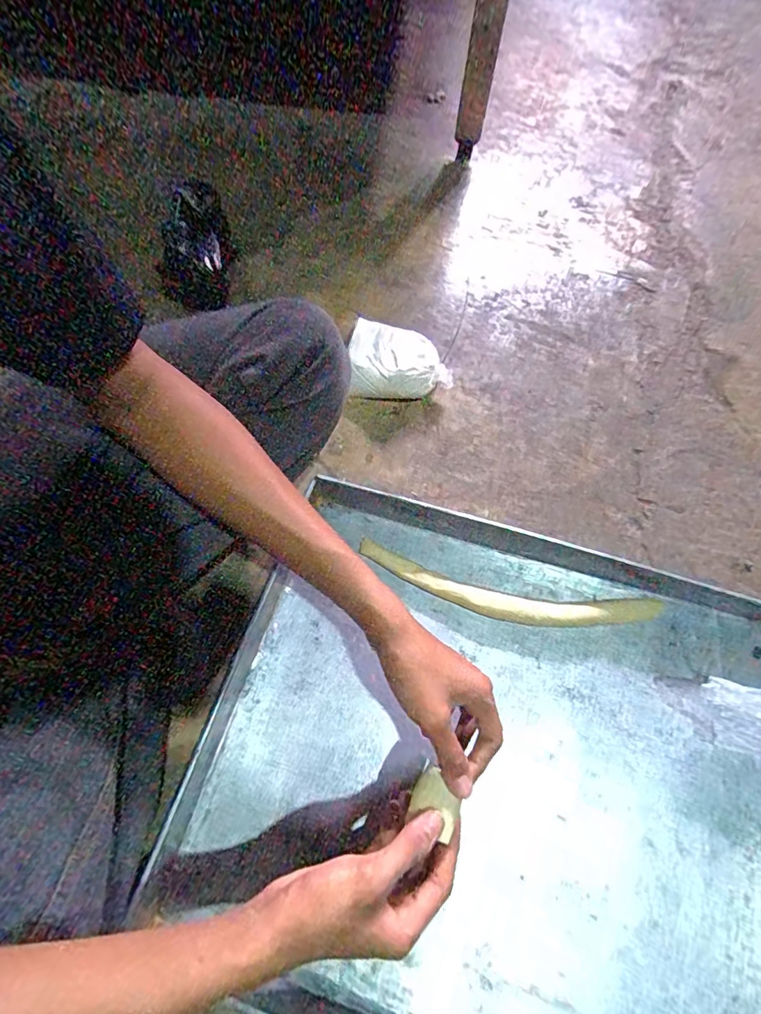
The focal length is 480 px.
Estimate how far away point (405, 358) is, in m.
0.57
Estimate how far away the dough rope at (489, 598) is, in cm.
49.4
